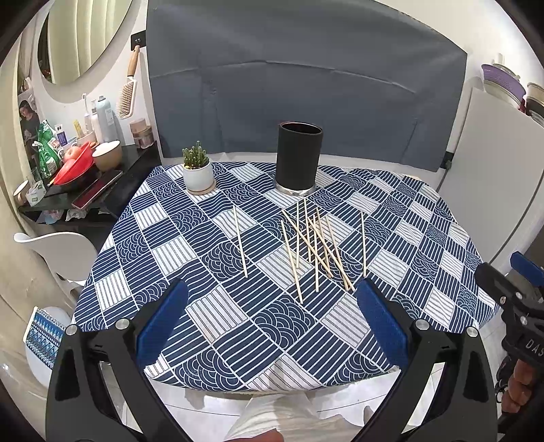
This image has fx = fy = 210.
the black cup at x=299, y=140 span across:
100 mm
